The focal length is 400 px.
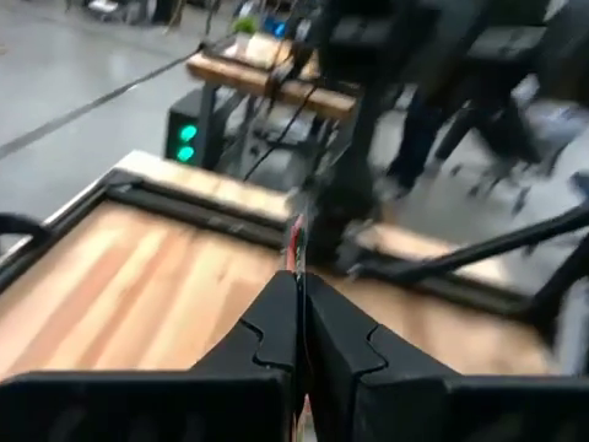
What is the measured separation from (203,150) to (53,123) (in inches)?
60.52

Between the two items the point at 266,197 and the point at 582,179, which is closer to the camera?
the point at 266,197

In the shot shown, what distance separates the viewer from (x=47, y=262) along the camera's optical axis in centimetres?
49.2

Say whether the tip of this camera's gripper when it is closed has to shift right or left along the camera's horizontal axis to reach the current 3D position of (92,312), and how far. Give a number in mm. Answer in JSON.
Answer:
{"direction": "left", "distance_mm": 241}

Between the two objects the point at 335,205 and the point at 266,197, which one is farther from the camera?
the point at 266,197

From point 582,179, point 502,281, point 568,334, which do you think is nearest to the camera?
point 568,334

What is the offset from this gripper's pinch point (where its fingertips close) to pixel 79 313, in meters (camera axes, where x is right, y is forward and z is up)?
(-0.255, 0.335, -0.088)

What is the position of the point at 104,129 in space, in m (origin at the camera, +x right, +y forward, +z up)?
(-1.360, 2.755, 0.655)

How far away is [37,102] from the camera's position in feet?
9.233

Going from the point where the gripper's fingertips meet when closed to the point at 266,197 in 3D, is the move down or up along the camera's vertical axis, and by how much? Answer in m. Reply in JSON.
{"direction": "up", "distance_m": 0.066}

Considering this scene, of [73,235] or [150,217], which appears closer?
[73,235]

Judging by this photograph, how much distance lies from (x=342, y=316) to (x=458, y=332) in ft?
1.977

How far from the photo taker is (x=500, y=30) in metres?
0.233

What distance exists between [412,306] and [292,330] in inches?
23.55

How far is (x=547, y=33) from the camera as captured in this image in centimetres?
22.4

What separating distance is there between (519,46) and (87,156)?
2629mm

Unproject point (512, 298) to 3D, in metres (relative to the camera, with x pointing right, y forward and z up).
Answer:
(0.366, 0.692, -0.132)

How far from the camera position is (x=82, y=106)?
9.699 feet

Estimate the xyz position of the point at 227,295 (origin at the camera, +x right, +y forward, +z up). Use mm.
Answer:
(-92, 538, -101)

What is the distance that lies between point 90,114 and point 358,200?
292.3 cm

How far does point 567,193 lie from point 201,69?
3.069 metres

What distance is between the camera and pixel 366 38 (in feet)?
0.800

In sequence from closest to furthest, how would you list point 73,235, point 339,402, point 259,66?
point 339,402
point 73,235
point 259,66

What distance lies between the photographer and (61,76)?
3.301 metres

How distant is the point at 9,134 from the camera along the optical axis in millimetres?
2360

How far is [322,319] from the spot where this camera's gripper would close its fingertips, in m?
0.032

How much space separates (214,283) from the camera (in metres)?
0.549
